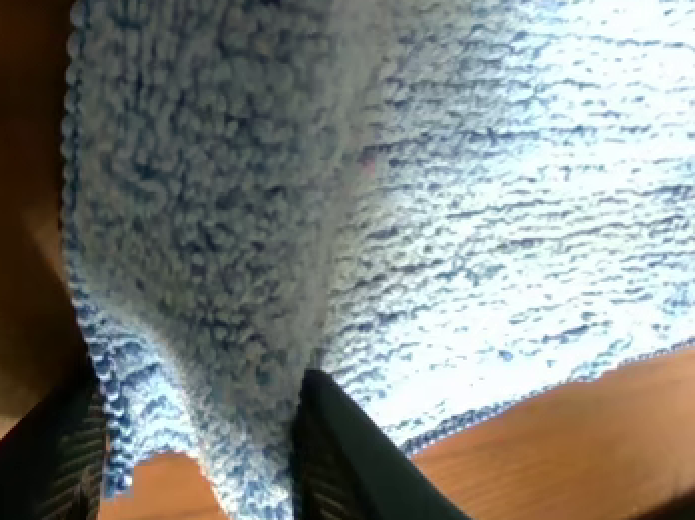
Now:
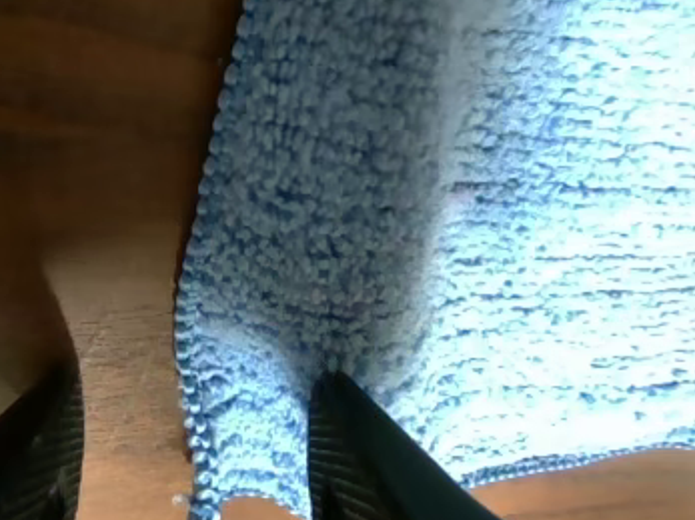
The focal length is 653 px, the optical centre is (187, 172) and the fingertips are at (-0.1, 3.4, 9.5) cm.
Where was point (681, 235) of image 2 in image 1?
[588, 175]
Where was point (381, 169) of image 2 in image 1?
[266, 140]
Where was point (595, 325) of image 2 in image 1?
[513, 279]
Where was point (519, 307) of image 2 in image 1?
[442, 272]
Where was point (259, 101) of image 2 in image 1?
[106, 49]
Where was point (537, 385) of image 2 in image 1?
[462, 353]
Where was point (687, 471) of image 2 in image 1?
[585, 397]
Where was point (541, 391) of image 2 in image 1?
[465, 358]
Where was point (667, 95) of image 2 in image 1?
[580, 28]
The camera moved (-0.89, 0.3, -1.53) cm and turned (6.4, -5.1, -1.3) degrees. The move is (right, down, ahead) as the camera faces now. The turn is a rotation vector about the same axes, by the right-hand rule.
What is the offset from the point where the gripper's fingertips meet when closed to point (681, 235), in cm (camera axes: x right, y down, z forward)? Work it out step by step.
In image 1: (588, 175)
Lens distortion: small
Corrected for the turn = (588, 175) rotated by (-6.4, 5.1, 1.3) degrees = (676, 261)
Disparity in y = 261 - 235 = 26 px
Pixels from centre = 261 - 172 = 89 px
Depth = (focal length * move down - pixels from centre * move ahead) / disparity = (653 * 0.3 - 89 * (-1.53)) / 26 = (195.9 - (-136.17)) / 26 = 332.07 / 26 = 12.8 cm
Right of the camera = (x - centre x) * depth / focal length = (681 - 187) * 12.8 / 653 = 9.7 cm
Down from the camera = (y - centre y) * depth / focal length = (235 - 172) * 12.8 / 653 = 1.2 cm
From the fingertips = (right, down, depth) - fingertips = (9.7, 1.2, 12.8) - (-0.1, 3.4, 9.5) = (9.8, -2.2, 3.3) cm
Between the fingers? no
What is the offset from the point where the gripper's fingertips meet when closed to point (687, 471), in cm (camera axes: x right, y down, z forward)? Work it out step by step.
In image 1: (585, 397)
Lens distortion: small
Corrected for the turn = (585, 397) rotated by (-6.4, 5.1, 1.3) degrees = (686, 511)
Disparity in y = 511 - 471 = 40 px
Pixels from centre = 511 - 172 = 339 px
Depth = (focal length * move down - pixels from centre * move ahead) / disparity = (653 * 0.3 - 339 * (-1.53)) / 40 = (195.9 - (-518.67)) / 40 = 714.57 / 40 = 17.9 cm
Right of the camera: about 13.9 cm
Down from the camera: about 8.3 cm
From the fingertips = (right, down, depth) - fingertips = (13.9, 8.3, 17.9) - (-0.1, 3.4, 9.5) = (14.0, 4.9, 8.4) cm
Between the fingers? no
